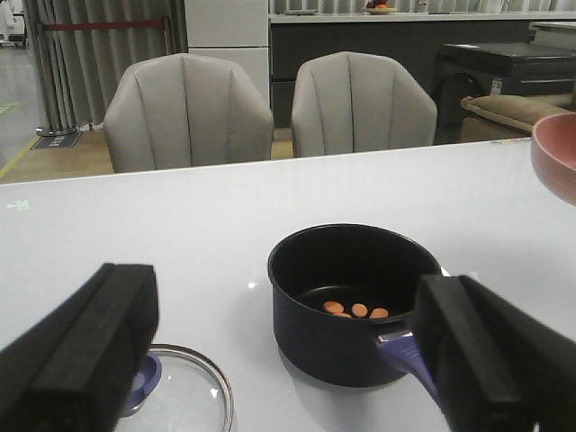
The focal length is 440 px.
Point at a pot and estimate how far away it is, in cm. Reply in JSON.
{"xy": [348, 265], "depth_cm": 52.4}
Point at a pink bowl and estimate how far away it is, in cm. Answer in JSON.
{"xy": [553, 132], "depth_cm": 48.1}
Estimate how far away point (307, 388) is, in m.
0.410
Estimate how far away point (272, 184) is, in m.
0.851
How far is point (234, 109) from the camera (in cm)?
134.8
